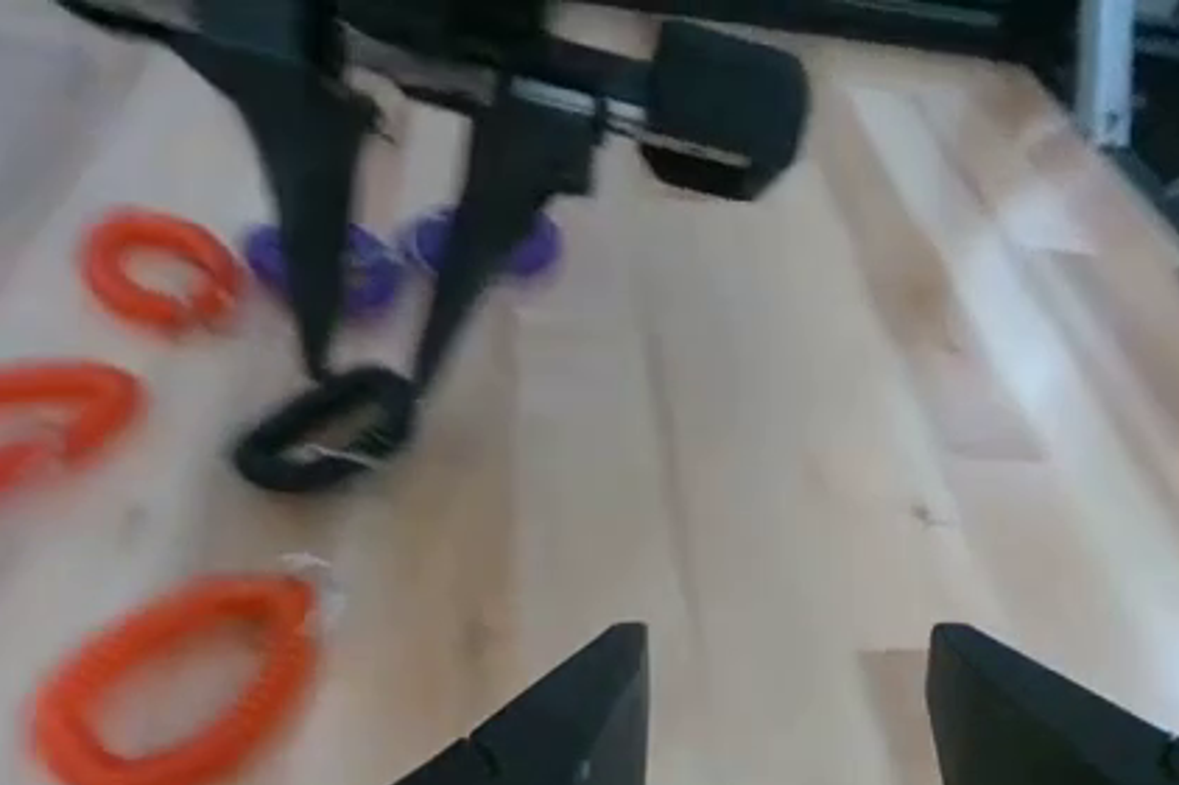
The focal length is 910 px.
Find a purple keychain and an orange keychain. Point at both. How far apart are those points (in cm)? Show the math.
Purple keychain: pixel (375, 269), depth ≈ 31.3 cm
Orange keychain: pixel (132, 233), depth ≈ 30.1 cm
Gap in the image plane ≈ 7.8 cm
Depth gap = 31.3 − 30.1 = 1.2 cm
Total distance = √(gap in the image plane² + depth gap²) = √(7.8² + 1.2²) = 7.9 cm
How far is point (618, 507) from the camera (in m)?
0.267
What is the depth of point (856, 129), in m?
0.481
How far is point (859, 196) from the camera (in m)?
0.427
